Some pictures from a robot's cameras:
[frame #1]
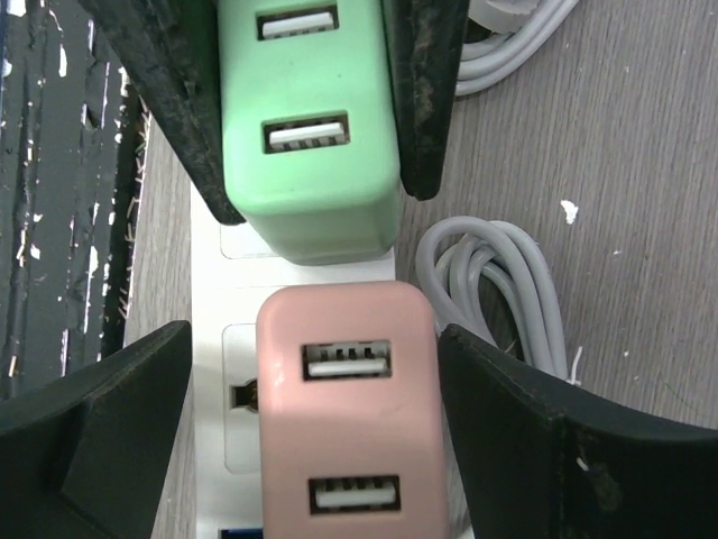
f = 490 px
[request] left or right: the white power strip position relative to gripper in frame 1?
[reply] Left
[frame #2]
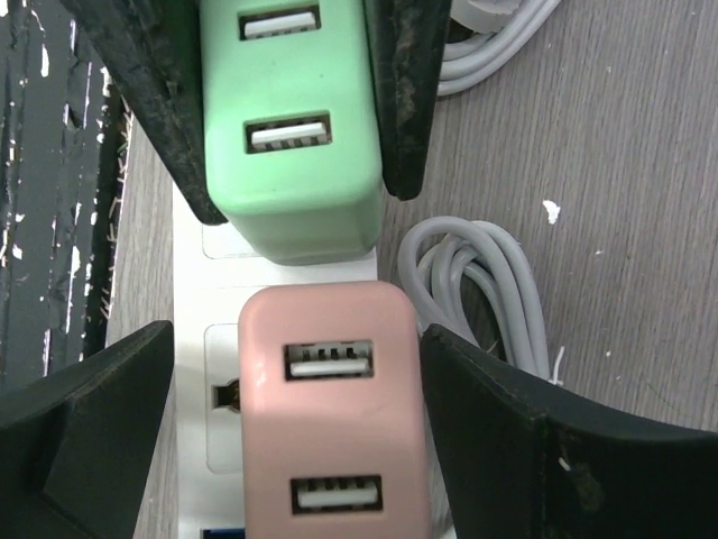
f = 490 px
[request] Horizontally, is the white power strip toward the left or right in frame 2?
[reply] Left
